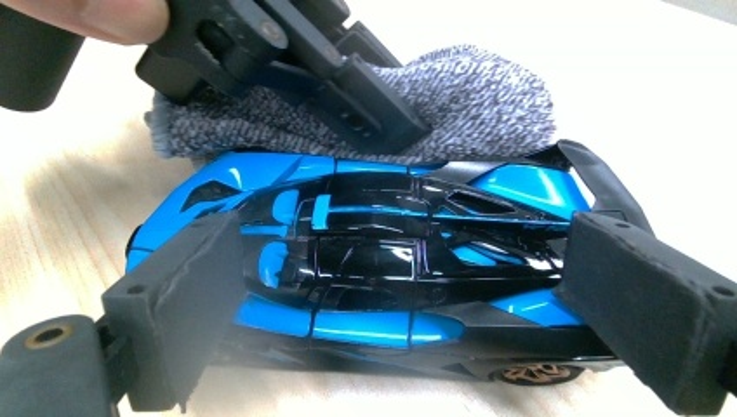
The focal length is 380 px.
Let me know the depth of the cloth @ column 485, row 86. Use inches. Leave out the unit.
4.8
distance camera the surface at column 285, row 369
Use inches. Leave out the unit.
4.2
Which is closer to where the photo was taken from, the surface at column 54, row 70 or the surface at column 418, row 282?
surface at column 418, row 282
